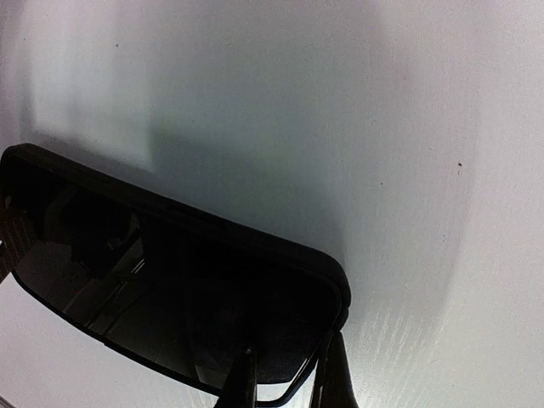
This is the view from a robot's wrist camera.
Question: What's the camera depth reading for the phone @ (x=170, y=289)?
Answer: The depth is 7.7 centimetres.

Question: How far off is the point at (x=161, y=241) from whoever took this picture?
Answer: It's roughly 7.4 centimetres from the lens.

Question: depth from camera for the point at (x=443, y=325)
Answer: It's 7.5 centimetres away.

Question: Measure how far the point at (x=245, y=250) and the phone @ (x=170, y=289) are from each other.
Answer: Looks like 2.6 centimetres.

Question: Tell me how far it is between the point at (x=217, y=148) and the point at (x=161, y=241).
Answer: My estimate is 2.8 centimetres.

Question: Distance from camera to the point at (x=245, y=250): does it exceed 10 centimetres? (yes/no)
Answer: no

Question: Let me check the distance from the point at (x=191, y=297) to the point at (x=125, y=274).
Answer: roughly 2.2 centimetres

